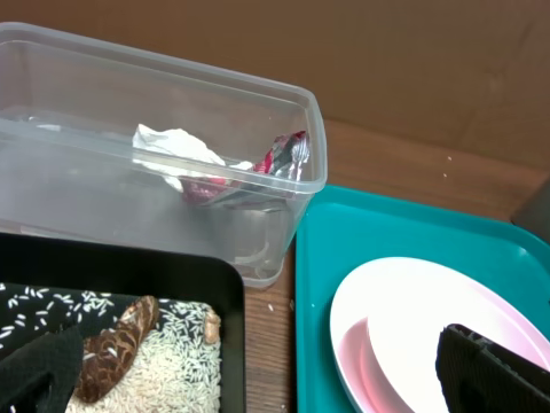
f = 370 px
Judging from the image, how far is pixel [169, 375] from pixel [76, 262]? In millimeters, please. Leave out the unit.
99
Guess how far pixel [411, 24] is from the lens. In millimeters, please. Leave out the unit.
527
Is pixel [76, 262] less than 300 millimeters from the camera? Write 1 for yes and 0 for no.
1
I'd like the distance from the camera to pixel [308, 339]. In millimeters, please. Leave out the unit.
272
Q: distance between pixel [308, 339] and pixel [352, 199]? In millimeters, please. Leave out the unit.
193
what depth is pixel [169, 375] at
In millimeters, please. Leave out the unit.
228
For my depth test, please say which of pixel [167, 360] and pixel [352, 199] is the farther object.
pixel [352, 199]
